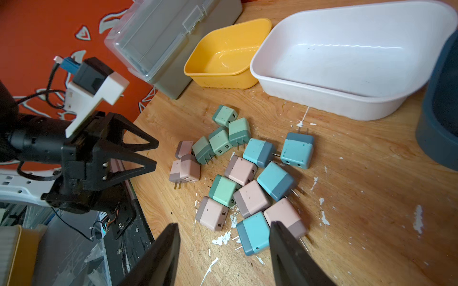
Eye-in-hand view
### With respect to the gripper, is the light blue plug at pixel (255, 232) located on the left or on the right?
right

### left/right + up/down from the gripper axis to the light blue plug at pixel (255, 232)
right: 1.6 inches / down: 4.1 inches

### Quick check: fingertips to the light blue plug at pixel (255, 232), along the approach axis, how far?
2.8 inches

